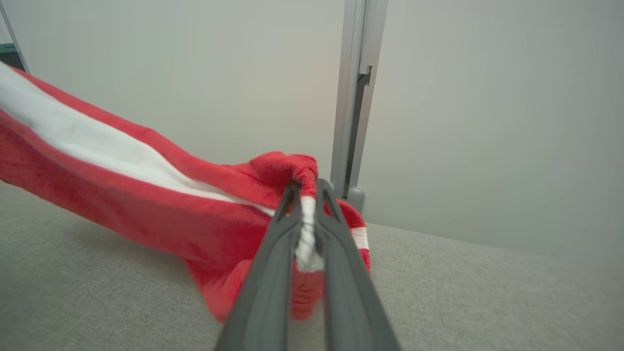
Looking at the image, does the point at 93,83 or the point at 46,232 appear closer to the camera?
the point at 46,232

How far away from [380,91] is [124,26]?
59.3 cm

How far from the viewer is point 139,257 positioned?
0.215m

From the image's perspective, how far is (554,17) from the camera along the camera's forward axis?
0.320 meters

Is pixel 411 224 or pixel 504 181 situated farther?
pixel 411 224

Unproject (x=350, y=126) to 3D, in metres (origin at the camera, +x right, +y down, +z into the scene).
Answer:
(0.080, -0.095, 0.491)

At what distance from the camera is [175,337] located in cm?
15.8

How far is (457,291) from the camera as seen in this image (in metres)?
0.205

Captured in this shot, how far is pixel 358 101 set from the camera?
46.2 centimetres

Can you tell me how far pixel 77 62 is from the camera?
613 mm

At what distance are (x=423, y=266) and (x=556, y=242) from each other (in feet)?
1.513

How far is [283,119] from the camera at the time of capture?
517 mm

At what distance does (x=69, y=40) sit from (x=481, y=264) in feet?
3.242

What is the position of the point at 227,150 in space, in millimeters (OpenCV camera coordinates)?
(-210, -56, 597)

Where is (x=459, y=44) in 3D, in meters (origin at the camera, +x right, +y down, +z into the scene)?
(0.238, -0.206, 0.372)

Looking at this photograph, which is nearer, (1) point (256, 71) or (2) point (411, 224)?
(1) point (256, 71)

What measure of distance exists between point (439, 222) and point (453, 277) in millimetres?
342

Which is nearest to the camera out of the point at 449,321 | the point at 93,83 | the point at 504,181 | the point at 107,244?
the point at 449,321

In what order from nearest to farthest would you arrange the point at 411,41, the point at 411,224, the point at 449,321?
the point at 449,321 < the point at 411,41 < the point at 411,224

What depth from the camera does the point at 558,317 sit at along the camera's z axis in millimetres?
186

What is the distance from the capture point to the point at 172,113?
0.595 m

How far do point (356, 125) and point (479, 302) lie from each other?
1.180 ft

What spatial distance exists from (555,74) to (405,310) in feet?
1.421
